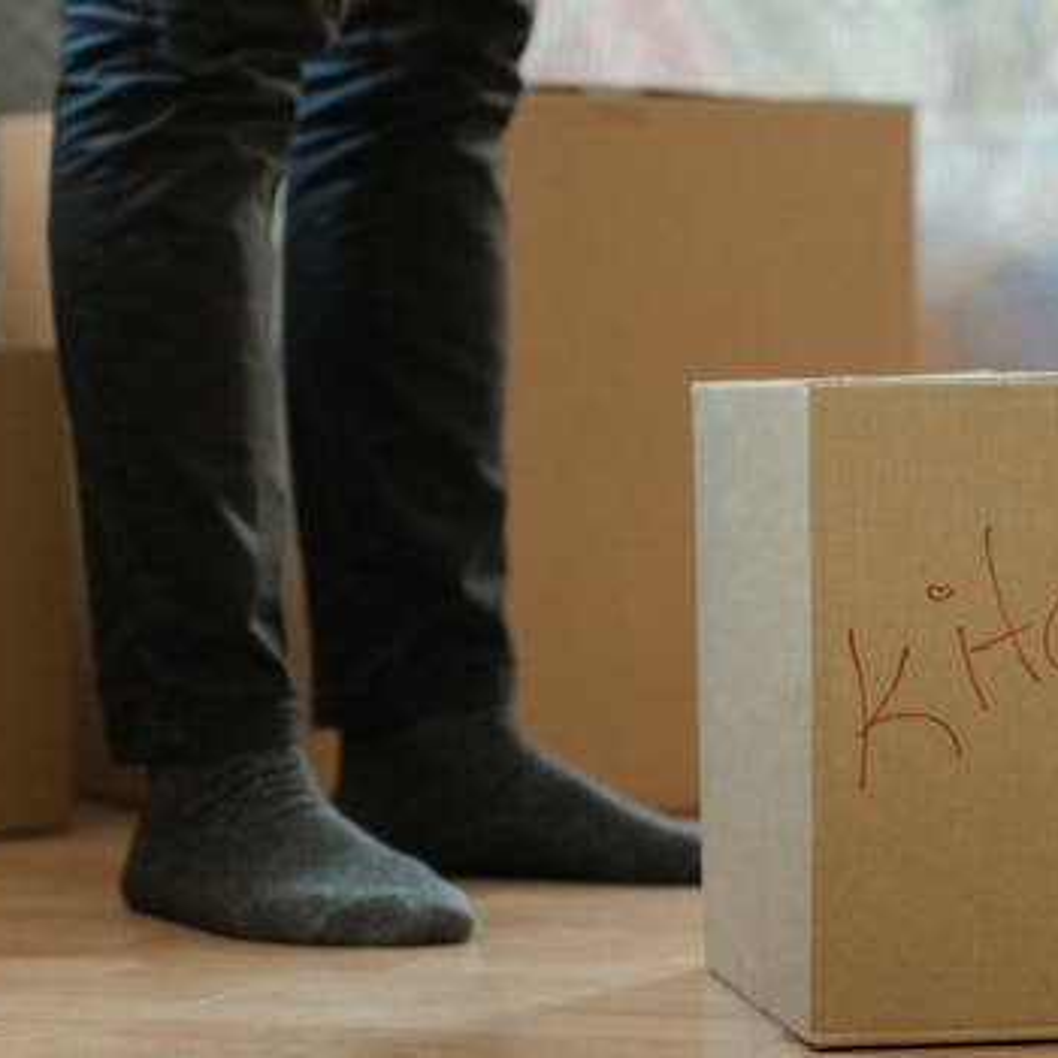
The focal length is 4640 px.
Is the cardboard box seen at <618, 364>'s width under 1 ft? No.
